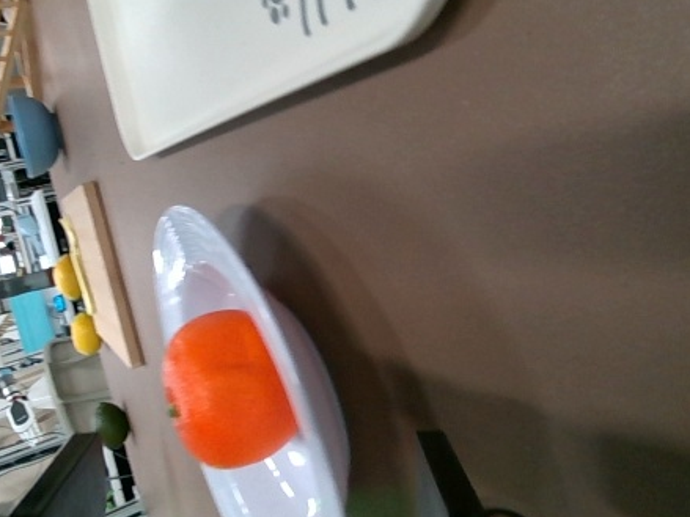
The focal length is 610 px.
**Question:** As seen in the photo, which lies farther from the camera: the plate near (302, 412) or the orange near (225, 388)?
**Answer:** The orange

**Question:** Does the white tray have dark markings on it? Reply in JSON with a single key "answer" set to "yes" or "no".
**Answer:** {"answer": "yes"}

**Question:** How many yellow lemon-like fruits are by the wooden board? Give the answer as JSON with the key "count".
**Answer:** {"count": 2}

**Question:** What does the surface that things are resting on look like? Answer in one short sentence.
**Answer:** It is a plain, smooth brown tabletop.

